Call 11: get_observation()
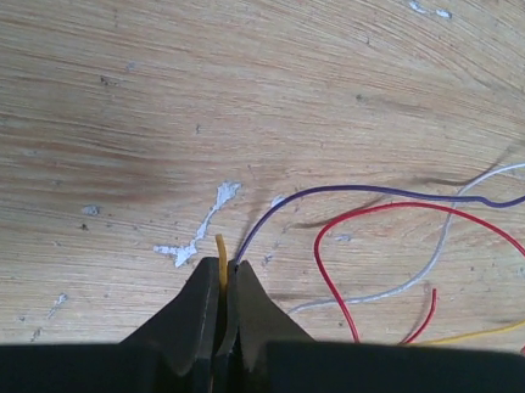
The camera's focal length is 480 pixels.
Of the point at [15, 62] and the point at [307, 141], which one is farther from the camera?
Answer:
The point at [307, 141].
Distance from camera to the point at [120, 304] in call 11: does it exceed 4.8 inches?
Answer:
Yes.
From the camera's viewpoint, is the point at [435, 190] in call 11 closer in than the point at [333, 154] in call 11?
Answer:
No.
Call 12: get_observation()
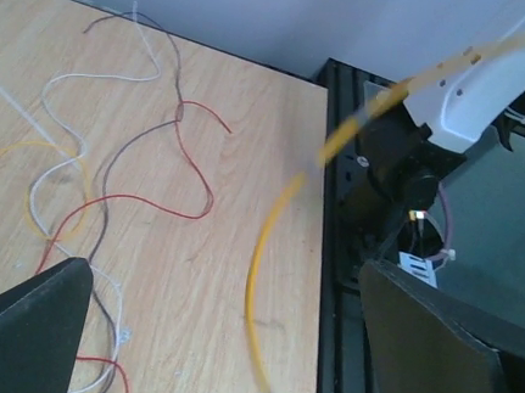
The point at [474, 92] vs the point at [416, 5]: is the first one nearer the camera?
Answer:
Yes.
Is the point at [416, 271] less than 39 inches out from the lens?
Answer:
Yes.
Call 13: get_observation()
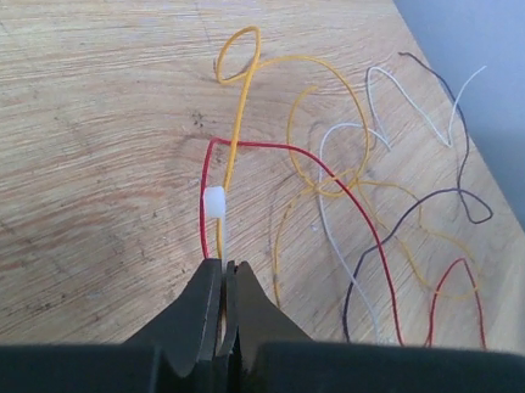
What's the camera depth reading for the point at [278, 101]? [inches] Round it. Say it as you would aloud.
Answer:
Twelve inches.
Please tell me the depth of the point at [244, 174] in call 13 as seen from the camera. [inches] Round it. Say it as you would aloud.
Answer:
Ten inches.
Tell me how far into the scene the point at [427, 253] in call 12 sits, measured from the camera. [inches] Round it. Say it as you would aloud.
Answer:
Twenty-two inches.
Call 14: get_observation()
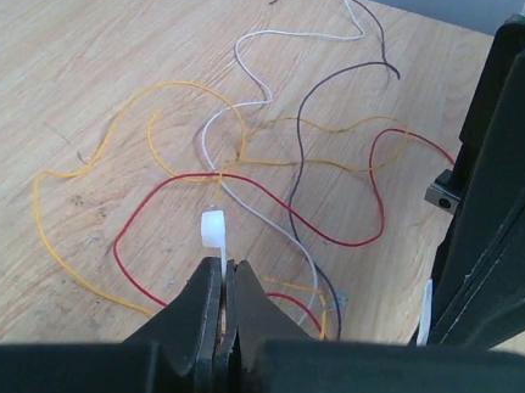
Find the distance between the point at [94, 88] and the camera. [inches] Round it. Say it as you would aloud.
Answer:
Sixteen inches.
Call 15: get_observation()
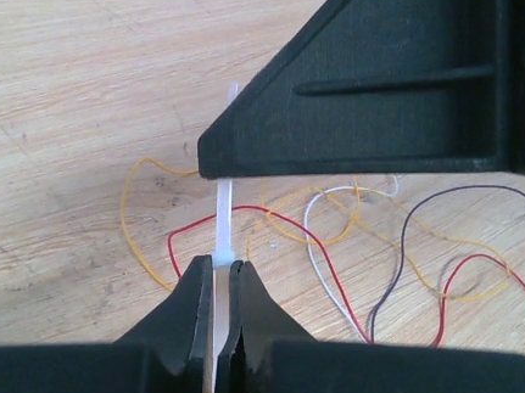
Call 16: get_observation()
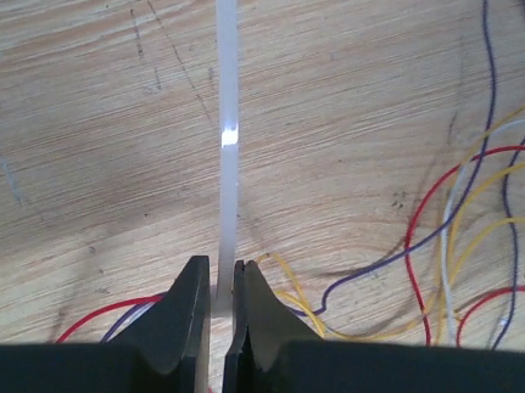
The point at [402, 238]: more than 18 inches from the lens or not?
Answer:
No.
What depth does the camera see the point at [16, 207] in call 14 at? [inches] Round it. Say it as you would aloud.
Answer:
Twelve inches.
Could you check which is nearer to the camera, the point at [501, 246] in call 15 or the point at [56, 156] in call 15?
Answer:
The point at [56, 156] in call 15.
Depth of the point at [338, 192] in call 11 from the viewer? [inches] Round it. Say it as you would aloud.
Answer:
Eight inches.
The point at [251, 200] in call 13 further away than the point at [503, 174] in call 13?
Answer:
No.
